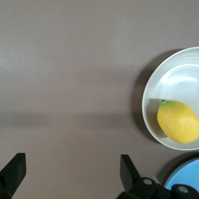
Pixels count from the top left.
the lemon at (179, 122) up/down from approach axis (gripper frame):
0.7 inches up
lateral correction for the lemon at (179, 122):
6.7 inches right
